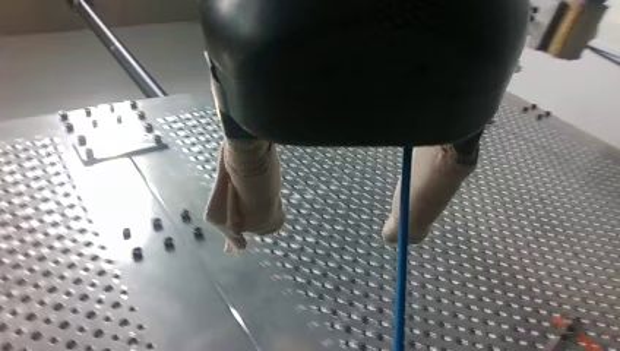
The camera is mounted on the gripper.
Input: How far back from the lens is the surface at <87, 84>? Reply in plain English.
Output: The surface at <87, 84> is at a depth of 1978 mm.
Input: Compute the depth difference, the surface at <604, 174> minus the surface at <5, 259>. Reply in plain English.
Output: Behind the surface at <5, 259>, at a greater camera distance, sits the surface at <604, 174>, by 289 mm.
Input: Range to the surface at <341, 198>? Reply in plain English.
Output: Seen from the camera, the surface at <341, 198> lies at a depth of 540 mm.
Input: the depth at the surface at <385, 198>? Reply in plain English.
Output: The camera sees the surface at <385, 198> at a depth of 553 mm.
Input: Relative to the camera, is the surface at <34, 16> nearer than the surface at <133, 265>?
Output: No.
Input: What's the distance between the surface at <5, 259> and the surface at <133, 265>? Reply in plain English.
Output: The real-world distance between the surface at <5, 259> and the surface at <133, 265> is approximately 109 mm.
